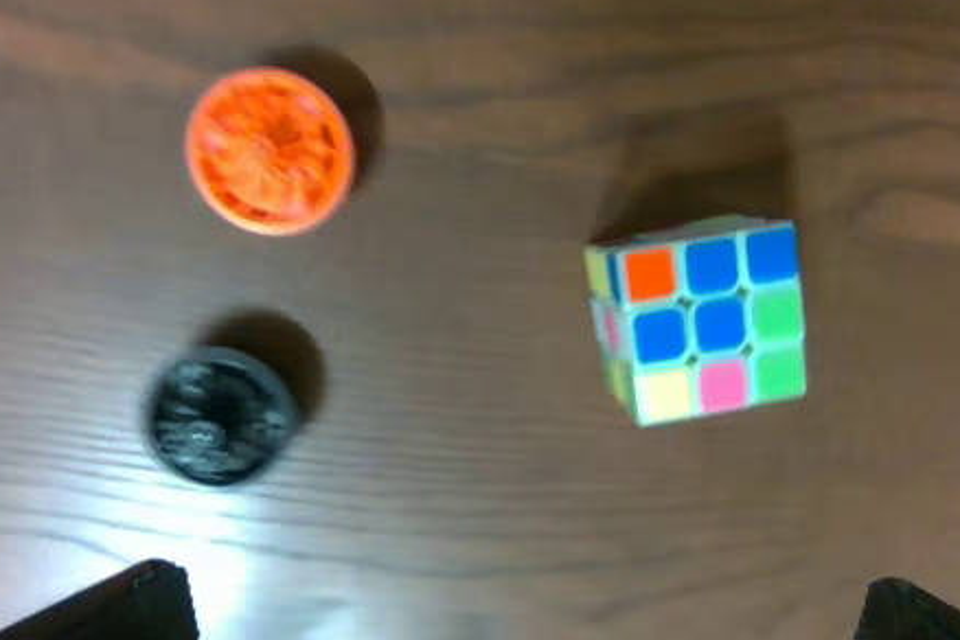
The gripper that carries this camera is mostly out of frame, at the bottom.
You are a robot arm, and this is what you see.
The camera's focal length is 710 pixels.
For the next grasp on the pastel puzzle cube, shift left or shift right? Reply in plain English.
Right, no doubt.
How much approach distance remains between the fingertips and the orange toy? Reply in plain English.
Around 0.163 metres forward.
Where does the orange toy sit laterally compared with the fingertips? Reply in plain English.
For the orange toy: 0.081 metres left.
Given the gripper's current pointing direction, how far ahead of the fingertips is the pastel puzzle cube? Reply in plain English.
0.136 metres in the pointing direction.
